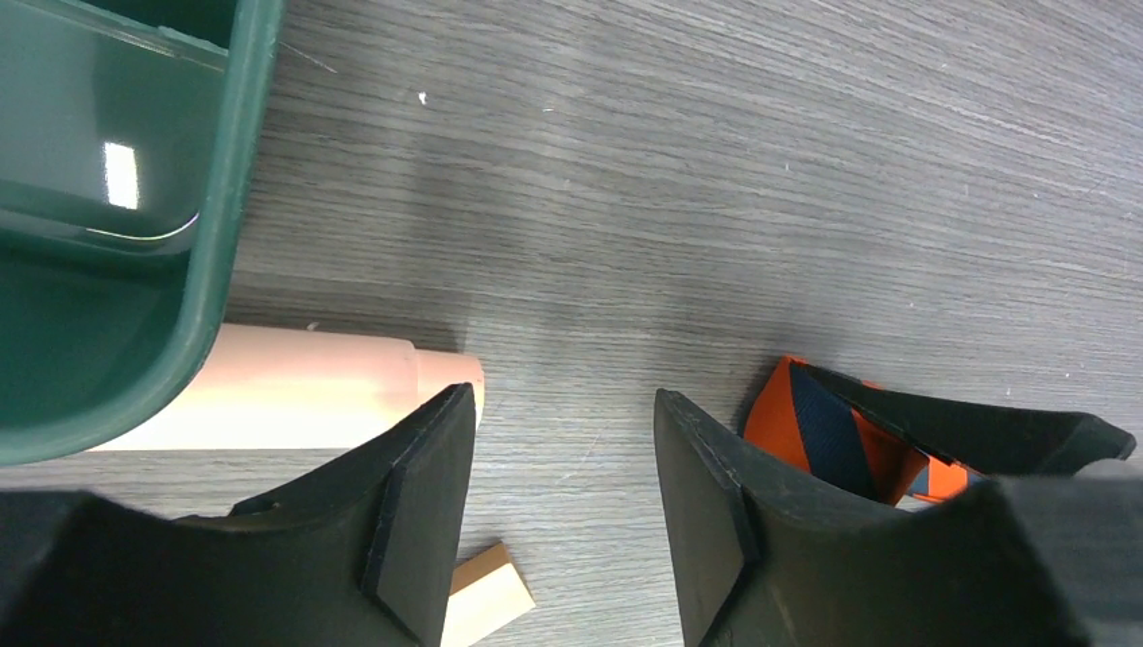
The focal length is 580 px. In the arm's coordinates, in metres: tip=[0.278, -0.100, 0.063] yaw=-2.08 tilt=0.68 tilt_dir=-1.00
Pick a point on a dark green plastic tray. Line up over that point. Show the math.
Dark green plastic tray: at (132, 74)
Going straight down, the gripper lands at: (508, 341)
Error right in the picture ≈ -0.092 m
Error up in the picture ≈ 0.078 m
Picture right, in the arm's axes = (cos(yaw), sin(yaw)) = (cos(-2.08), sin(-2.08)) = (-0.487, -0.873)
Picture up, in the arm's axes = (-sin(yaw), cos(yaw)) = (0.873, -0.487)
Move = error right · picture right + error up · picture up = -0.092 · (-0.487, -0.873) + 0.078 · (0.873, -0.487) = (0.113, 0.042) m
Goal = tip + move = (0.278, -0.100) + (0.113, 0.042) = (0.391, -0.058) m
Distance to move = √(0.113² + 0.042²) = 0.121 m
Lined up to begin with (within 0.02 m)? 0.121 ≥ 0.02, so no
